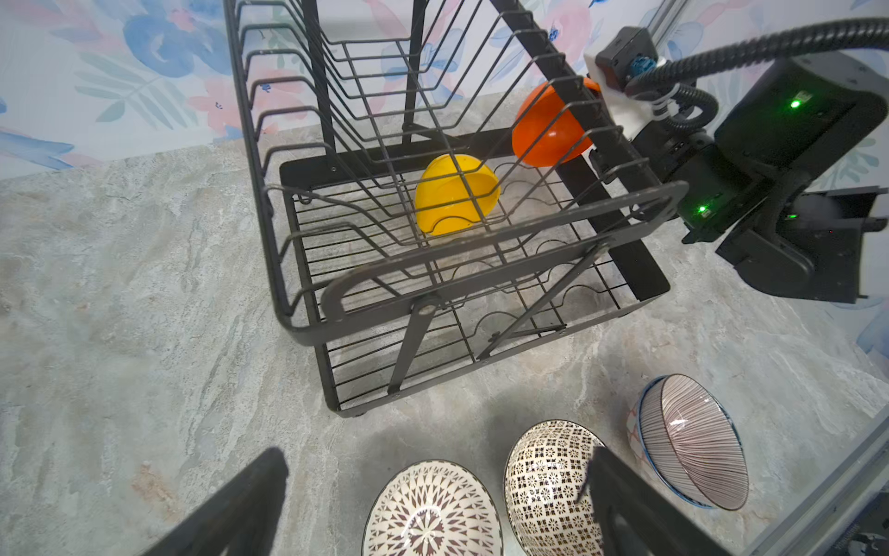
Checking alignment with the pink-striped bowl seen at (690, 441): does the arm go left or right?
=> right
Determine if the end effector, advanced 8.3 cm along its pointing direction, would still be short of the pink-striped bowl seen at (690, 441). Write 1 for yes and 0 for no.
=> 1
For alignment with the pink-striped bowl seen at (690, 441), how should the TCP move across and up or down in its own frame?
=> right by 28.7 cm, then down by 21.3 cm
